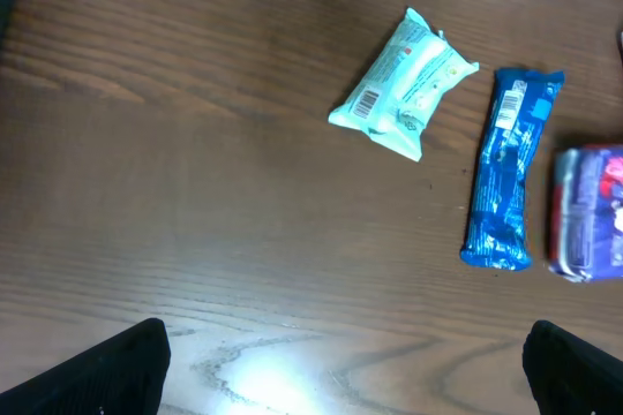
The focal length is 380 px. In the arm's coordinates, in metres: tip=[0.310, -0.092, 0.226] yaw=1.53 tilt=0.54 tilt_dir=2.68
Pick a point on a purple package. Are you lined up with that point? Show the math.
Purple package: at (620, 238)
Where the gripper would land: (279, 255)
Gap right in the image ~ 0.297 m
Gap up in the image ~ 0.015 m
Image right, in the arm's axes = (cos(yaw), sin(yaw)) = (cos(1.53), sin(1.53)) = (0.041, 0.999)
Image up, in the arm's axes = (-sin(yaw), cos(yaw)) = (-0.999, 0.041)
Move = gap right * image right + gap up * image up = 0.297 * (0.041, 0.999) + 0.015 * (-0.999, 0.041) = (-0.003, 0.297) m
Goal = tip + move = (0.310, -0.092) + (-0.003, 0.297) = (0.307, 0.205) m
Distance to move = sqrt((-0.003)**2 + 0.297**2) = 0.297 m
Lined up (within 0.02 m)? 0.297 >= 0.02, so no
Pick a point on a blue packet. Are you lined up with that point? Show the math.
Blue packet: at (527, 88)
Where the gripper would land: (279, 255)
Gap right in the image ~ 0.221 m
Gap up in the image ~ 0.152 m
Image right, in the arm's axes = (cos(yaw), sin(yaw)) = (cos(1.53), sin(1.53)) = (0.041, 0.999)
Image up, in the arm's axes = (-sin(yaw), cos(yaw)) = (-0.999, 0.041)
Move = gap right * image right + gap up * image up = 0.221 * (0.041, 0.999) + 0.152 * (-0.999, 0.041) = (-0.143, 0.227) m
Goal = tip + move = (0.310, -0.092) + (-0.143, 0.227) = (0.167, 0.135) m
Distance to move = sqrt((-0.143)**2 + 0.227**2) = 0.268 m
Lined up (within 0.02 m)? 0.268 >= 0.02, so no
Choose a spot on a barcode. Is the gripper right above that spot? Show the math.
Barcode: at (366, 104)
Where the gripper would land: (279, 255)
Gap right in the image ~ 0.067 m
Gap up in the image ~ 0.126 m
Image right, in the arm's axes = (cos(yaw), sin(yaw)) = (cos(1.53), sin(1.53)) = (0.041, 0.999)
Image up, in the arm's axes = (-sin(yaw), cos(yaw)) = (-0.999, 0.041)
Move = gap right * image right + gap up * image up = 0.067 * (0.041, 0.999) + 0.126 * (-0.999, 0.041) = (-0.123, 0.072) m
Goal = tip + move = (0.310, -0.092) + (-0.123, 0.072) = (0.187, -0.020) m
Distance to move = sqrt((-0.123)**2 + 0.072**2) = 0.143 m
Lined up (within 0.02 m)? 0.143 >= 0.02, so no
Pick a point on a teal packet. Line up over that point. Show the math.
Teal packet: at (419, 68)
Where the gripper would land: (279, 255)
Gap right in the image ~ 0.113 m
Gap up in the image ~ 0.159 m
Image right, in the arm's axes = (cos(yaw), sin(yaw)) = (cos(1.53), sin(1.53)) = (0.041, 0.999)
Image up, in the arm's axes = (-sin(yaw), cos(yaw)) = (-0.999, 0.041)
Move = gap right * image right + gap up * image up = 0.113 * (0.041, 0.999) + 0.159 * (-0.999, 0.041) = (-0.154, 0.119) m
Goal = tip + move = (0.310, -0.092) + (-0.154, 0.119) = (0.156, 0.027) m
Distance to move = sqrt((-0.154)**2 + 0.119**2) = 0.195 m
Already lined up (within 0.02 m)? 0.195 >= 0.02, so no
